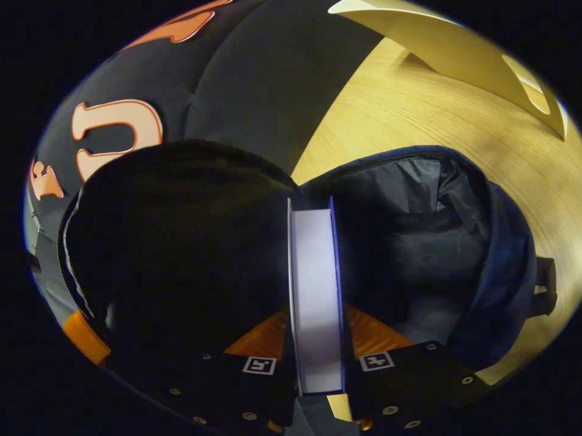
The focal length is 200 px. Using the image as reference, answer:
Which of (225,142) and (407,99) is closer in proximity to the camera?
(407,99)

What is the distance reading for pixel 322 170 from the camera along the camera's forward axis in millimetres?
435

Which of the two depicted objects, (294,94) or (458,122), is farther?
(294,94)

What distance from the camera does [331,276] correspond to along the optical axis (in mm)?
122

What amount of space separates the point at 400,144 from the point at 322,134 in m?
0.257

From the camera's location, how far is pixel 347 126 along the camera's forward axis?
1.186 ft

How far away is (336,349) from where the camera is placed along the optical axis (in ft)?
0.316

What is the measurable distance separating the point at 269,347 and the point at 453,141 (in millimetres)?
289

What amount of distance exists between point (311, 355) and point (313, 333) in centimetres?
1.8

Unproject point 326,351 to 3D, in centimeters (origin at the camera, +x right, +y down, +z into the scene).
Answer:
(2.0, 9.7, 9.7)

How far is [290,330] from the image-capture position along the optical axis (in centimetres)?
10.5

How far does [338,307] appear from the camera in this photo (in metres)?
0.111

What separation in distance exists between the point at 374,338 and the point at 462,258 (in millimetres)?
132

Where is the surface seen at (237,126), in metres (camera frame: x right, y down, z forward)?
(-0.129, -0.243, 0.406)

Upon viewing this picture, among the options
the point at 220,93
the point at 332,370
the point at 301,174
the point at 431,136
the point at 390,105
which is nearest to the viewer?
the point at 332,370

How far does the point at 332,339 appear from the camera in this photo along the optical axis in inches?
3.97

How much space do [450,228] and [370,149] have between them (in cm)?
21.0

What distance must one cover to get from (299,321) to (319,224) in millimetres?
79

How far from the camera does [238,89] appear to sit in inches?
12.64

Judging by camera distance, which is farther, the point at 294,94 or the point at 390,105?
the point at 294,94

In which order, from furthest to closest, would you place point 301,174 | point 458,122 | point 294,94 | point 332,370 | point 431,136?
point 301,174 → point 294,94 → point 431,136 → point 458,122 → point 332,370

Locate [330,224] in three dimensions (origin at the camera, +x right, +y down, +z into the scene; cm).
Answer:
(2.8, 0.6, 14.0)

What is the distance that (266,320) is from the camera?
0.119 metres
